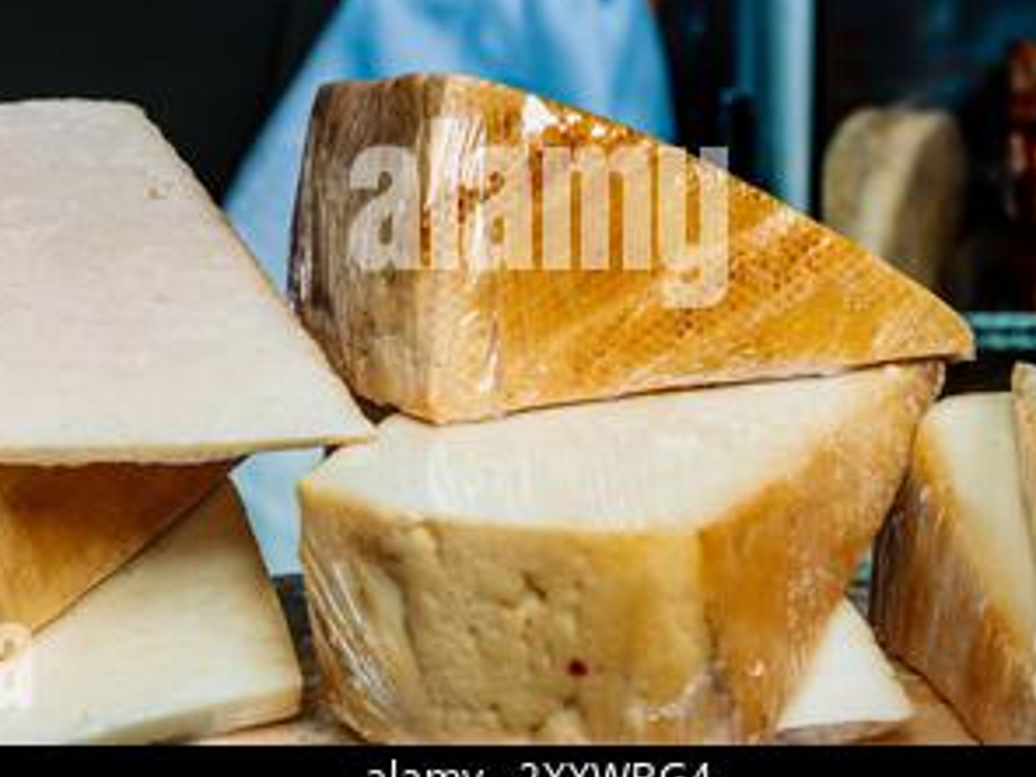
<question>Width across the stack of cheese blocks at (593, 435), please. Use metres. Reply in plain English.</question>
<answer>The estimated width of the stack of cheese blocks at (593, 435) is 0.184 metres.</answer>
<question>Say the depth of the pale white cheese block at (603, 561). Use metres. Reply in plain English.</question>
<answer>From the viewpoint of this photo, the pale white cheese block at (603, 561) is 0.610 metres away.</answer>
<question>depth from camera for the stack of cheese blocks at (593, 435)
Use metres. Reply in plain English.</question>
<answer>Measured from the camera, the stack of cheese blocks at (593, 435) is 0.677 metres away.</answer>
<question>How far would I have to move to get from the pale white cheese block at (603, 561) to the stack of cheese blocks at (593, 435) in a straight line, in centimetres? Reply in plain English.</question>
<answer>The segment joining the pale white cheese block at (603, 561) and the stack of cheese blocks at (593, 435) has a length of 7.3 centimetres.</answer>
